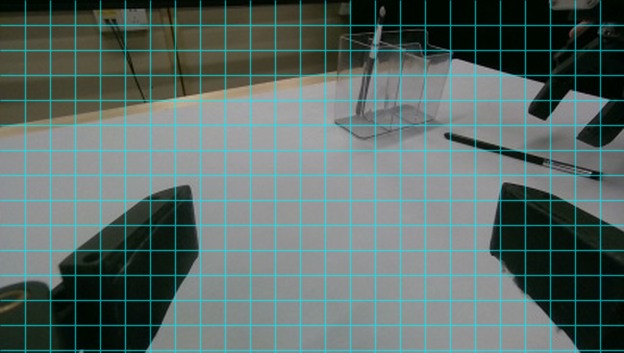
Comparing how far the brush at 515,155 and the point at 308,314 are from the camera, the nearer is the point at 308,314.
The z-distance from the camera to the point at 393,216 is 25cm.
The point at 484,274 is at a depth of 21cm.
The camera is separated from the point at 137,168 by 30cm.
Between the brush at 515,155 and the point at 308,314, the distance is 29cm.
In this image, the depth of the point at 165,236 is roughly 8cm.
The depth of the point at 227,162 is 31cm.
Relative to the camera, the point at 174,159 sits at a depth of 31cm.
